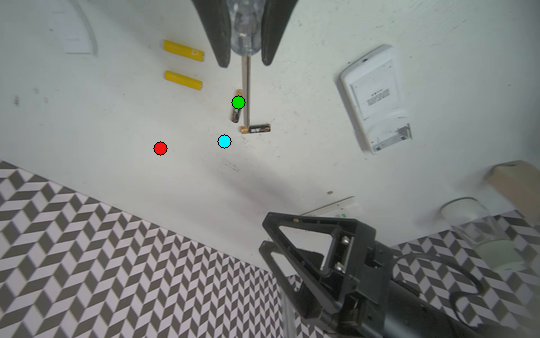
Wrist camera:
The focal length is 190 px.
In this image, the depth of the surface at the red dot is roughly 309 mm.
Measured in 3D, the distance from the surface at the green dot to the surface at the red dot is 155 mm.
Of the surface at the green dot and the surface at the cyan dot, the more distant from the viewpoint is the surface at the cyan dot.
